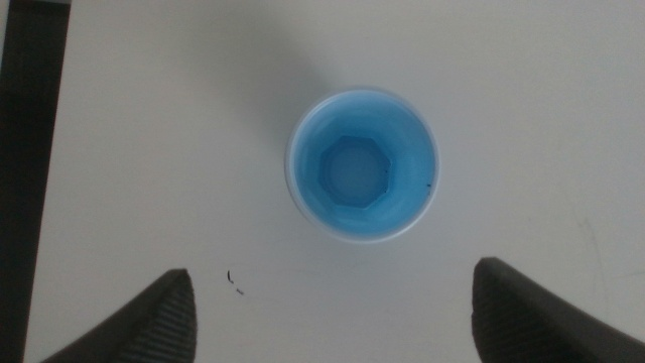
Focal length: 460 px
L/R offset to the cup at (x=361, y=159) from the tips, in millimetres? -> 20 millimetres to the right.
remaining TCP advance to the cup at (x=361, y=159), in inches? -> 6.6 inches.
